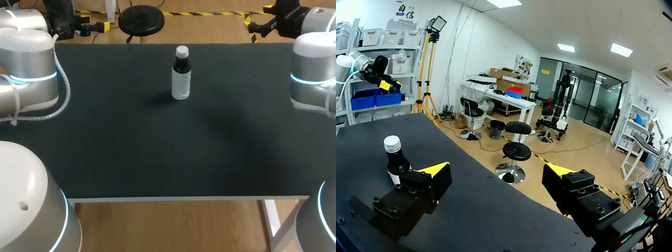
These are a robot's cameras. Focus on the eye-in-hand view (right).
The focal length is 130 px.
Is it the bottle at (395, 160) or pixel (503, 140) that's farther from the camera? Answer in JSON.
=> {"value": "pixel (503, 140)"}
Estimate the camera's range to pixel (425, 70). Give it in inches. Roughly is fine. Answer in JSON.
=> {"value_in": 71}
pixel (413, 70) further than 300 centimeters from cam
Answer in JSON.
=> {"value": false}
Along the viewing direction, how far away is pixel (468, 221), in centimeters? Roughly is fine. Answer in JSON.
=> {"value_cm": 26}
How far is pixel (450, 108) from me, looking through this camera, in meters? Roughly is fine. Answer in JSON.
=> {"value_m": 2.71}
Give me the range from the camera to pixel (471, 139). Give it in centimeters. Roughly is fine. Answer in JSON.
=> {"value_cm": 207}
